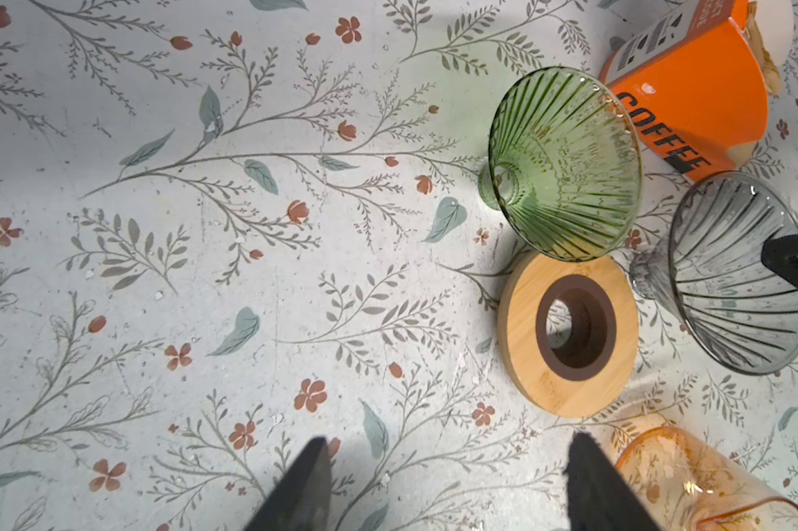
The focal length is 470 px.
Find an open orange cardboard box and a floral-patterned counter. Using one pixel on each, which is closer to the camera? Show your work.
Open orange cardboard box: at (688, 82), depth ≈ 29.4 cm
Floral-patterned counter: at (71, 140), depth ≈ 22.8 cm
Comparison: 22.8 < 29.4
Closer to the camera: floral-patterned counter
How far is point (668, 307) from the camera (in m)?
0.35
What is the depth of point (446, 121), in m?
0.30
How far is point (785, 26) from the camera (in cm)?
28.9
